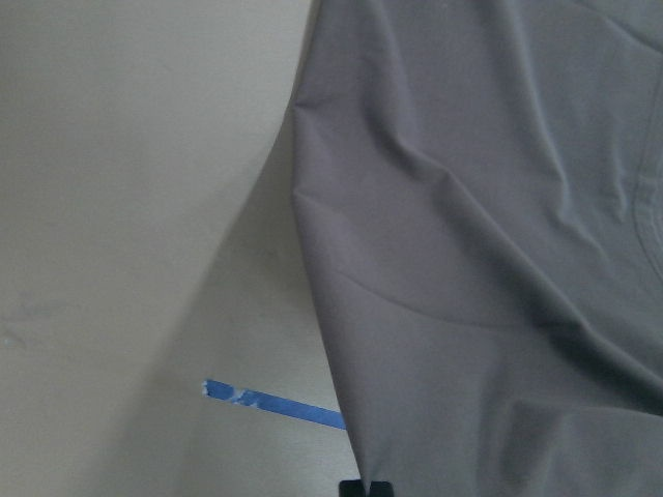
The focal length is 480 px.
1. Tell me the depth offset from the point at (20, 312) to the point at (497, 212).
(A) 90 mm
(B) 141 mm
A
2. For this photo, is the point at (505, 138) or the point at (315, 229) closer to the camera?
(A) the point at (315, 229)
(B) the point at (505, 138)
A
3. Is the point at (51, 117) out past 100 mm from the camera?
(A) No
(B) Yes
B
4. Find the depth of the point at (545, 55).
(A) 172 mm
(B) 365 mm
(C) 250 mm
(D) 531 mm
B
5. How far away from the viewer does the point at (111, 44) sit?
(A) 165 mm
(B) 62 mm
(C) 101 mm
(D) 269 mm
D
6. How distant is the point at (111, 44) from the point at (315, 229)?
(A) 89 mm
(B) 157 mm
B
